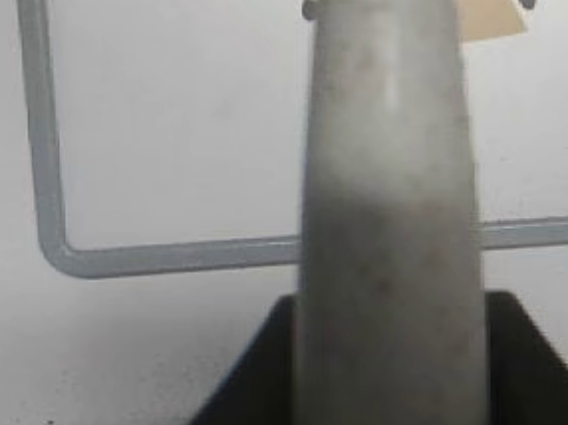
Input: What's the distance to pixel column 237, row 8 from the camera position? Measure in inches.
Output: 10.9 in
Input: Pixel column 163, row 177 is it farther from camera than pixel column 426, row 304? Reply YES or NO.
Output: YES
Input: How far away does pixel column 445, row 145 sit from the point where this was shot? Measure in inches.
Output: 3.6 in
